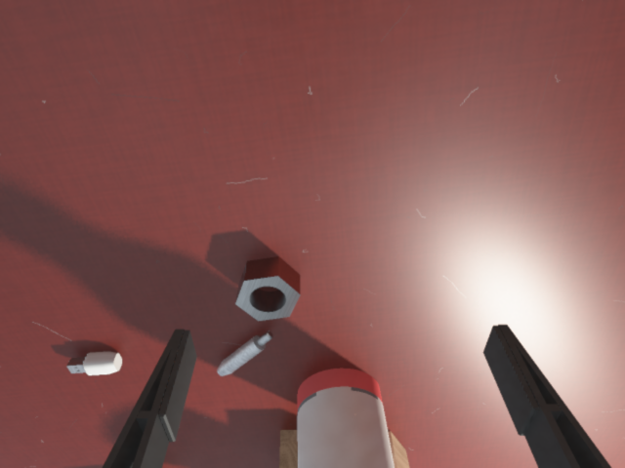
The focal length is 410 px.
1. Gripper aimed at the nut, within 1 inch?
no
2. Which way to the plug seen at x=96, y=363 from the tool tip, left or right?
left
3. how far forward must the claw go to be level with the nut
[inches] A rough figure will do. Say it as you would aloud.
three inches
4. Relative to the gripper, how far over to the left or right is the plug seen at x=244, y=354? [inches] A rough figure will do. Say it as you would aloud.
two inches left
